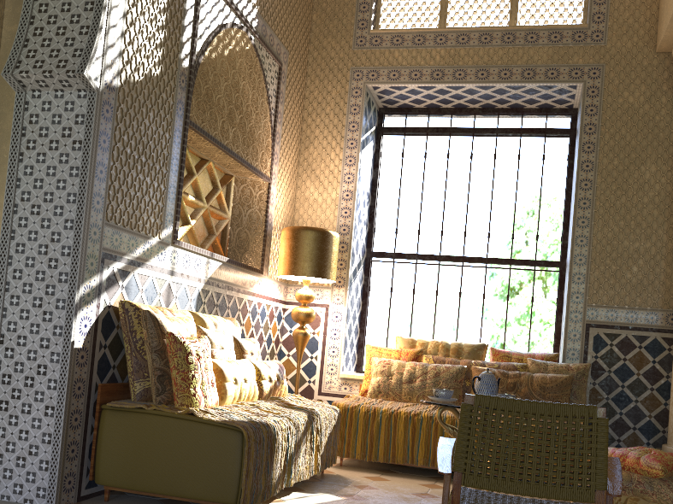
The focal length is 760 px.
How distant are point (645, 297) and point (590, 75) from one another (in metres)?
2.88

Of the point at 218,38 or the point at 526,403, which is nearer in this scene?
the point at 526,403

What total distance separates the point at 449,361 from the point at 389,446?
142 cm

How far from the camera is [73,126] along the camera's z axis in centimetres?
572

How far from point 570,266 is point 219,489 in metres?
5.79

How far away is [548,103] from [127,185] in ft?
21.6

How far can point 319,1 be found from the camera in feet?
35.7

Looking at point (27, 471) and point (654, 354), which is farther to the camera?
point (654, 354)

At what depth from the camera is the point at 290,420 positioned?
6.45 metres

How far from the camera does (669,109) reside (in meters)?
9.54

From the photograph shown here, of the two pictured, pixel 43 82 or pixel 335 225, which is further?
pixel 335 225

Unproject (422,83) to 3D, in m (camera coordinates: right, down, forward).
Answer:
(1.15, -2.24, 10.35)

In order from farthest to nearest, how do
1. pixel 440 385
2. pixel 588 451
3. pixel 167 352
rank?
pixel 440 385, pixel 167 352, pixel 588 451

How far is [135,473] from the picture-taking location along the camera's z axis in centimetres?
560

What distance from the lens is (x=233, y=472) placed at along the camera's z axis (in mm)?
5417

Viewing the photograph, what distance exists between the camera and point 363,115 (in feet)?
34.5

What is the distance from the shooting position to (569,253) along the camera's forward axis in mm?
9617

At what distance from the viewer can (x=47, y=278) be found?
5594 millimetres

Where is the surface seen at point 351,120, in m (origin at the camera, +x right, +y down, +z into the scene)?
(0.21, -1.78, 10.51)

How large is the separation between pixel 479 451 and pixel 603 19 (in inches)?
318

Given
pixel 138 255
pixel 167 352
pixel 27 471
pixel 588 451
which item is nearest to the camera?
pixel 588 451

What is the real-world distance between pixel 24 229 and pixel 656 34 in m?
7.88

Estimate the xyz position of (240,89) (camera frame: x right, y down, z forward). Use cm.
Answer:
(-105, -177, 844)
